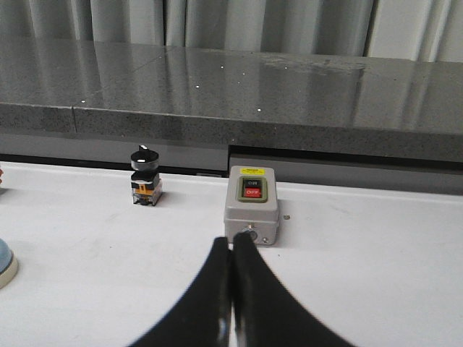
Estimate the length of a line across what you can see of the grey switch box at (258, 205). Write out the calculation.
Physical span ~ 5.5 cm
Opposite edges: (226, 204), (277, 206)
Span in pixels = sqrt((277 - 226)**2 + (206 - 204)**2) = 51 px
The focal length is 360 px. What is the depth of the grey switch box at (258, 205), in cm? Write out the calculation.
Distance = focal length * physical span / span in pixels = 360 * 5.5 / 51 = 38.8 cm
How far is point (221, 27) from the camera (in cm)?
110.0
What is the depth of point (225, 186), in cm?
51.5
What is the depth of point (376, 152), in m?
0.49
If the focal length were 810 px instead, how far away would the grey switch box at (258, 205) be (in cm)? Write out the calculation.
Distance = focal length * physical span / span in pixels = 810 * 5.5 / 51 = 87.4 cm
